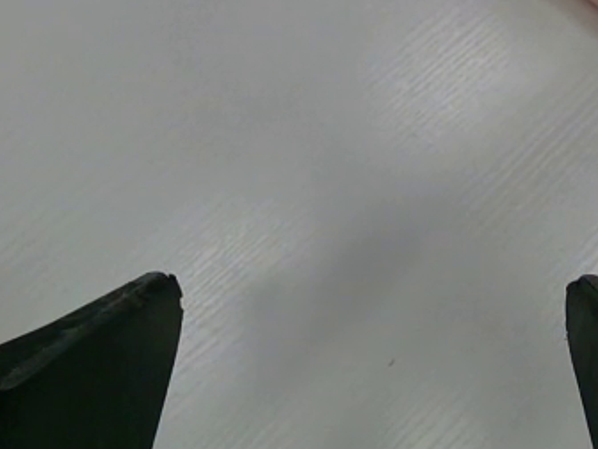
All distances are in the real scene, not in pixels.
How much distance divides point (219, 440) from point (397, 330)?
89mm

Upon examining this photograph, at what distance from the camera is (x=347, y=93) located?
0.314m

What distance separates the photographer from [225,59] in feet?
1.037

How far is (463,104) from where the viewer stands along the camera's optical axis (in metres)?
0.312

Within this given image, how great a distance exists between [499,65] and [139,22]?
16.3 centimetres

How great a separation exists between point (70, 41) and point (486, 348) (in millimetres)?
228

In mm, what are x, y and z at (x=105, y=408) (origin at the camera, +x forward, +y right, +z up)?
(119, -31, -30)

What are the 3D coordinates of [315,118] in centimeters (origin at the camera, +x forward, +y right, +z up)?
(31.3, 0.8, 4.7)

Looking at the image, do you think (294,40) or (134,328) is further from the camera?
(294,40)

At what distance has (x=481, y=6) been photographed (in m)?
0.315

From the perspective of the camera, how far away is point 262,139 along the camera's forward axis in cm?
31.3

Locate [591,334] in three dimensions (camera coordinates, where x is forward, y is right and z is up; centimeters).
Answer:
(12.6, 5.5, -2.1)

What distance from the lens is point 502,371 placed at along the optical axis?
303mm

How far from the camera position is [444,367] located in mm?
304

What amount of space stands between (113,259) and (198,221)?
3.9 cm

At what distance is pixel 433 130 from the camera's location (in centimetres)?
31.1

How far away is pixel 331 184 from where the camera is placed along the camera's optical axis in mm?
311

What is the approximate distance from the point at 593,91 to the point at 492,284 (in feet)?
0.339

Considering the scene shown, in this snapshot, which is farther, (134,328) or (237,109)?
(237,109)
